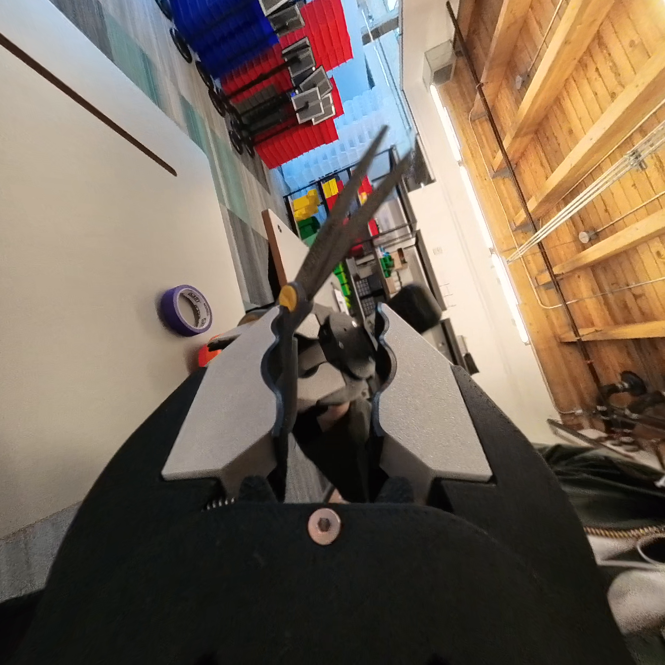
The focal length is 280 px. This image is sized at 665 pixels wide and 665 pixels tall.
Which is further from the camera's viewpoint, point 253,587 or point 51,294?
point 51,294

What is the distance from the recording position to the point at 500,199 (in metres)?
4.306

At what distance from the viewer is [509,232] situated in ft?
13.951

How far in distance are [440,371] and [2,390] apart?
397 millimetres

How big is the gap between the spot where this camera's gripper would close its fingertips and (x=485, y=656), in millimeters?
131

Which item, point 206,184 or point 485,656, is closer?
point 485,656

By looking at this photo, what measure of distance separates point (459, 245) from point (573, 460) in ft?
15.490

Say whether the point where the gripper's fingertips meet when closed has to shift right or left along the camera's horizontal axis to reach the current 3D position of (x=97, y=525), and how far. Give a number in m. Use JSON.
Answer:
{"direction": "left", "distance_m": 0.045}

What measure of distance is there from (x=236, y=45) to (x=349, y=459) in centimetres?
420.4

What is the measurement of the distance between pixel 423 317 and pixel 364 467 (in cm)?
19.8

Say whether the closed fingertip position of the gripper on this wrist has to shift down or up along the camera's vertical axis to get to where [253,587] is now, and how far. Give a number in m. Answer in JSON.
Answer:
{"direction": "down", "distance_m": 0.054}

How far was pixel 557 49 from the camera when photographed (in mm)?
2496

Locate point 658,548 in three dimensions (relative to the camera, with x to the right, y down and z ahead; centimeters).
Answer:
(27.9, 18.5, 23.9)

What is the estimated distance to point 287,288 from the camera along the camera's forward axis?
0.542 feet

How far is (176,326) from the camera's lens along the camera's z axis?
48.7cm

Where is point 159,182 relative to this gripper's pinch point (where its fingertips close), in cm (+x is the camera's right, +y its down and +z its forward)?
(-35.6, -29.7, 42.4)

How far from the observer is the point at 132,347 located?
409 millimetres

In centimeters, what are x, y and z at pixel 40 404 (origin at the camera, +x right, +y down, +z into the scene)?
(-30.5, 7.5, 29.1)

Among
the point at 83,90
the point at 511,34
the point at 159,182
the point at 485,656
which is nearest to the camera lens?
the point at 485,656

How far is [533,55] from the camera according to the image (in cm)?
319.2

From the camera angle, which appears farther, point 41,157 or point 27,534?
point 27,534

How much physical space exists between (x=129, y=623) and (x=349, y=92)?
6.110 m

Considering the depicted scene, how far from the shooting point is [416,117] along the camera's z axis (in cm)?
472.4

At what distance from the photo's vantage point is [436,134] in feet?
15.225

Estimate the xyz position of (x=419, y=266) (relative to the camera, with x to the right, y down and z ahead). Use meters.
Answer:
(1.446, -1.096, 4.612)

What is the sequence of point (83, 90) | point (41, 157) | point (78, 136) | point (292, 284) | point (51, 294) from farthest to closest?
point (83, 90)
point (78, 136)
point (41, 157)
point (51, 294)
point (292, 284)

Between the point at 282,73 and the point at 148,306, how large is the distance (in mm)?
4213
